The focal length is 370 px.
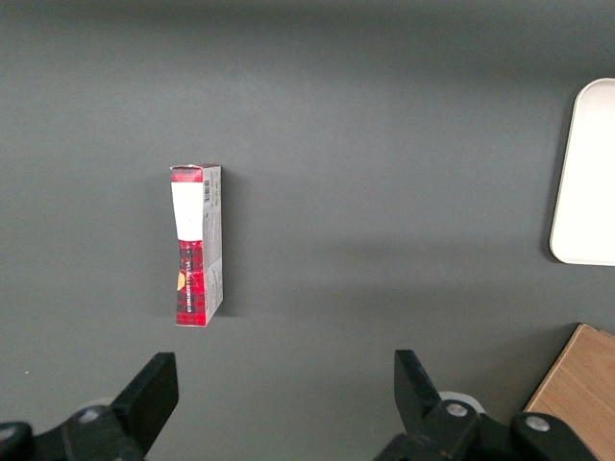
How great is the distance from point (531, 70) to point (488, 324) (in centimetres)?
36.8

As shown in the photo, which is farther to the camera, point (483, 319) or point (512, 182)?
point (483, 319)

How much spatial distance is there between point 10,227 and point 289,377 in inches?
18.59

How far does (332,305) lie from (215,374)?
216 millimetres

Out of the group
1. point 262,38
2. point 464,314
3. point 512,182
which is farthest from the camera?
point 464,314

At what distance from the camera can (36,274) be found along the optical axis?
1.814 ft

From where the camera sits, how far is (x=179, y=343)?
1.910ft

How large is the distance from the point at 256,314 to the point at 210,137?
0.268 metres

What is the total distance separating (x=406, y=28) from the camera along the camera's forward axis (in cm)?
48.8

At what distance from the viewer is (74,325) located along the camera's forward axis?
0.571m

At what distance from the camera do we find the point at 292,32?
489 mm

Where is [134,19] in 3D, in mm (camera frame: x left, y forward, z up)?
(231, 485, 283)

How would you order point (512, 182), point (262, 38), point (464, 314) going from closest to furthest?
point (262, 38), point (512, 182), point (464, 314)

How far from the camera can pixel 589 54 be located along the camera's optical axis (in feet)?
1.630

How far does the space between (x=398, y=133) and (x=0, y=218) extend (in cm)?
52.1

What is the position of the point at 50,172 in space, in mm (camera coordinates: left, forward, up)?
(367, 524, 89)

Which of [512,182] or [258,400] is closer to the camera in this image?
[512,182]

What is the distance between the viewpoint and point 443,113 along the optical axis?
1.677ft

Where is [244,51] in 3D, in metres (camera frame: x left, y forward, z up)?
(0.087, 0.494, 0.245)

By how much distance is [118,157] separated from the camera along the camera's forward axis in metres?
0.519

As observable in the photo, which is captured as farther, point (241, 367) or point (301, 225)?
point (241, 367)

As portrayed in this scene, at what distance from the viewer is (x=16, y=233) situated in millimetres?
541

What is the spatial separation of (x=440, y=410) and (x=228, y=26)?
0.525 meters
